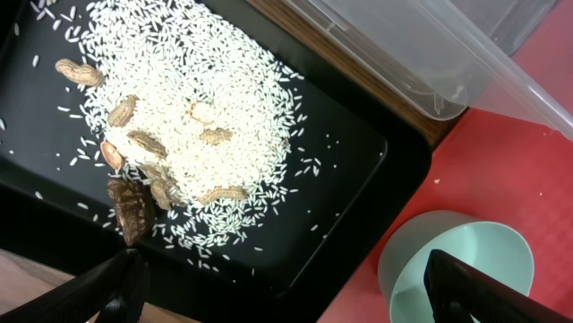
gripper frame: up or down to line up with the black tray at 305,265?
In the gripper's frame, pointing straight at the black tray at 305,265 requires the gripper to move down.

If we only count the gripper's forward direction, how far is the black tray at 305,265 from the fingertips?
Counting only the direction the gripper points, the black tray at 305,265 is ahead of the jaw tips by 11 centimeters.

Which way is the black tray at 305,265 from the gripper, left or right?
Relative to the end effector, the black tray at 305,265 falls on the right.

